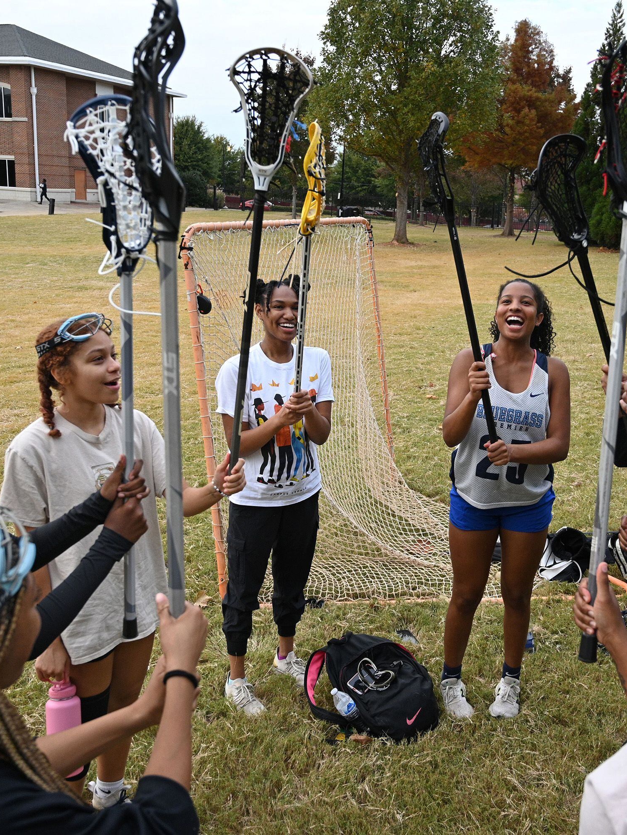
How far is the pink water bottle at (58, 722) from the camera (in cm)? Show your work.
Edges: (63, 679), (69, 778)
Physical size ≈ 36.1 cm
Size in pixels = √((69 − 63)² + (778 − 679)²) = 99 px
Focal length ≈ 740 px
Distance from the camera = focal length × physical size ÷ size in pixels = 740 × 36.1 ÷ 99 = 269.8 cm
